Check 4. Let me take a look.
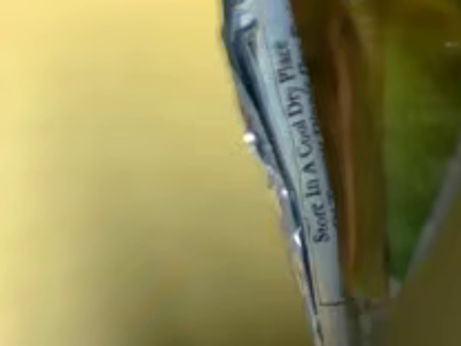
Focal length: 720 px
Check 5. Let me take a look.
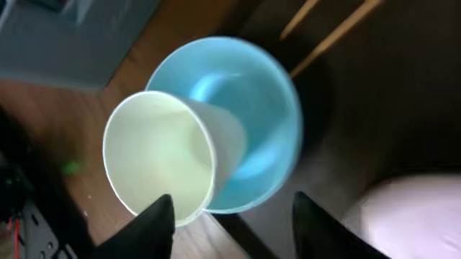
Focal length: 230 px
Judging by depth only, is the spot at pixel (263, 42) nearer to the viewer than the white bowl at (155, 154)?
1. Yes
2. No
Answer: 2. No
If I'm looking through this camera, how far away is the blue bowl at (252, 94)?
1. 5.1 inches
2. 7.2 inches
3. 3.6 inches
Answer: 2. 7.2 inches
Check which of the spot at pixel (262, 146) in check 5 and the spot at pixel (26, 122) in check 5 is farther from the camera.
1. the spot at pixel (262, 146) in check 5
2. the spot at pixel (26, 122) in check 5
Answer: 2. the spot at pixel (26, 122) in check 5
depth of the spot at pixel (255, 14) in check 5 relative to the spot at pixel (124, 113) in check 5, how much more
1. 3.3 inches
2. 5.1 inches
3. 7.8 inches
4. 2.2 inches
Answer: 4. 2.2 inches
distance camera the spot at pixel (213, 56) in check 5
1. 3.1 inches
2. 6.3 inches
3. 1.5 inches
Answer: 2. 6.3 inches
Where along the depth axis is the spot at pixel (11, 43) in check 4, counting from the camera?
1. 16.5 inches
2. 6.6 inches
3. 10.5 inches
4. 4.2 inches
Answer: 4. 4.2 inches
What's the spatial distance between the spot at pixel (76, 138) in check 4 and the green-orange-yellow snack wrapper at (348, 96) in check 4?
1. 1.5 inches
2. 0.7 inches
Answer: 1. 1.5 inches
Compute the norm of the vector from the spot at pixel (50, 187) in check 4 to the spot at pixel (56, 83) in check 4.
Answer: 0.6 inches.
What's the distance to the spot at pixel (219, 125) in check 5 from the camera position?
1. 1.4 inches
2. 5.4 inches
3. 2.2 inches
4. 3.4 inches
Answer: 2. 5.4 inches
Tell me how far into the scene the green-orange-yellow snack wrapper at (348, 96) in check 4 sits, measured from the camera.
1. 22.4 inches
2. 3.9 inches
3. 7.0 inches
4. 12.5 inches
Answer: 2. 3.9 inches
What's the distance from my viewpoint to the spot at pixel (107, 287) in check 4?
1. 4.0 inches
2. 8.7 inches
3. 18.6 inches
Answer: 1. 4.0 inches
